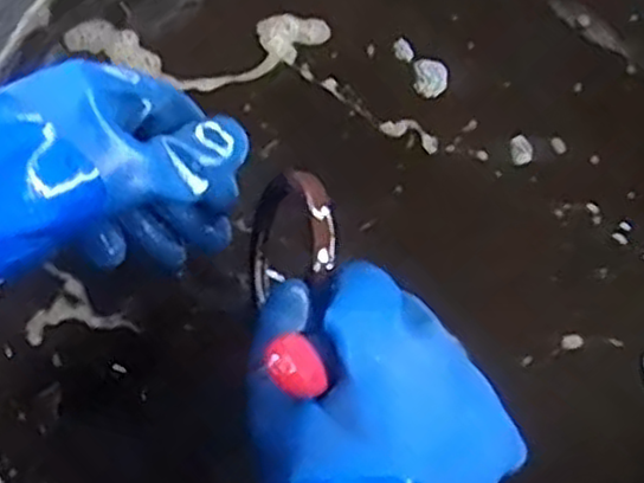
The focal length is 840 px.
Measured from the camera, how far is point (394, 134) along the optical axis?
1.745ft

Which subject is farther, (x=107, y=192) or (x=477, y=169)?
(x=477, y=169)

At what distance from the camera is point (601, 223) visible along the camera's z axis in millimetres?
520

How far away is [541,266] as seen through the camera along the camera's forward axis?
508 millimetres

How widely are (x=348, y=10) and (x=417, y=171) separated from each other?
0.124m

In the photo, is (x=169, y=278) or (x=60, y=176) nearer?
(x=60, y=176)

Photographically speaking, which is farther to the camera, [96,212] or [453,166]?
[453,166]

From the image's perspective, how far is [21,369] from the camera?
473 mm

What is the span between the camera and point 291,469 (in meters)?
0.307

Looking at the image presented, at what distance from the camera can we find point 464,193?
20.61 inches

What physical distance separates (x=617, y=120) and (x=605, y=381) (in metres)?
0.172

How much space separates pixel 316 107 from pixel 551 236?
0.165m

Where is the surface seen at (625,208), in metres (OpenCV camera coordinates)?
(0.186, -0.020, 0.524)

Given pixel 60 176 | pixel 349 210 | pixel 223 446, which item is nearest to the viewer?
pixel 60 176

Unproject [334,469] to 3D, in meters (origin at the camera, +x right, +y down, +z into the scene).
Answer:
(0.004, 0.081, 0.300)

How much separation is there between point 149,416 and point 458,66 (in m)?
0.295

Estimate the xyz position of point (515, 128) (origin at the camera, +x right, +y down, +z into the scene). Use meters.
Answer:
(0.124, -0.072, 0.544)

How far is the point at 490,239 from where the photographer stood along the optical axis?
0.514m

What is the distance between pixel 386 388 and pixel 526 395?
200 millimetres

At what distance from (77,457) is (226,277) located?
0.425 feet

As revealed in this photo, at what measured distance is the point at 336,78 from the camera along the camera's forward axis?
544mm

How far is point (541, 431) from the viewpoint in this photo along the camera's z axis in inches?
18.82

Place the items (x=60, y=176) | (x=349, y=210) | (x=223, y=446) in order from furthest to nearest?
1. (x=349, y=210)
2. (x=223, y=446)
3. (x=60, y=176)
